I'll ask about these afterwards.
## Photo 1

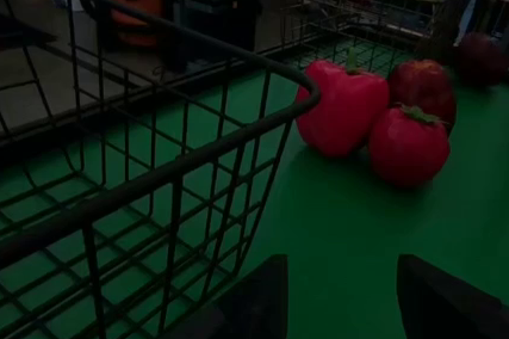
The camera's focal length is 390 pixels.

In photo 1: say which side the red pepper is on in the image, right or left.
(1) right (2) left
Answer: (1)
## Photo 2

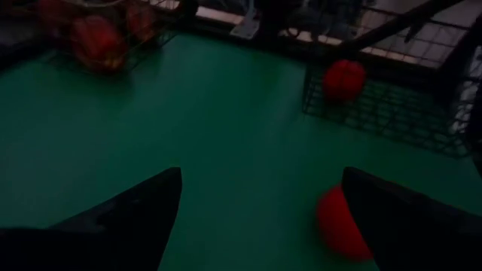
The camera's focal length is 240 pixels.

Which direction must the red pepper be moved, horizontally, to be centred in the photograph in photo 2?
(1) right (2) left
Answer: (1)
